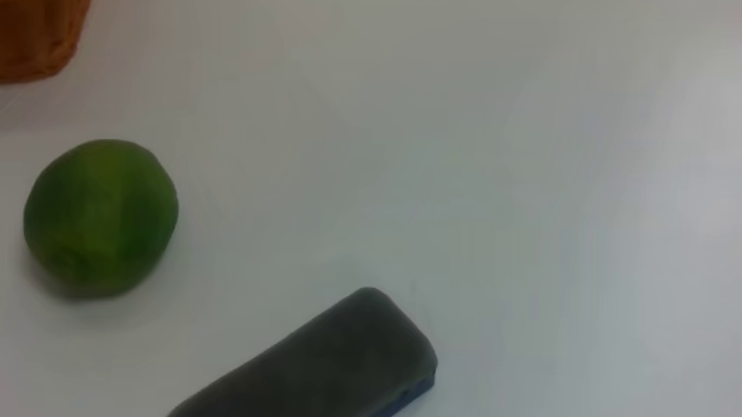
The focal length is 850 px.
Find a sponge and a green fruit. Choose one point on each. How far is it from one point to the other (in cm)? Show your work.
Sponge: pixel (301, 396), depth ≈ 30.6 cm
Green fruit: pixel (99, 215), depth ≈ 31.0 cm
Gap across the image ≈ 9.8 cm
Depth gap = 31.0 - 30.6 = 0.4 cm
Total distance = √(gap across the image² + depth gap²) = √(9.8² + 0.4²) = 9.8 cm
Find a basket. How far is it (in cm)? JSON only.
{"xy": [42, 17], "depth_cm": 35.3}
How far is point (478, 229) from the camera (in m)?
0.372
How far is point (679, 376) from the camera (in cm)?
34.8
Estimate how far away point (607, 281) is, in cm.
36.6
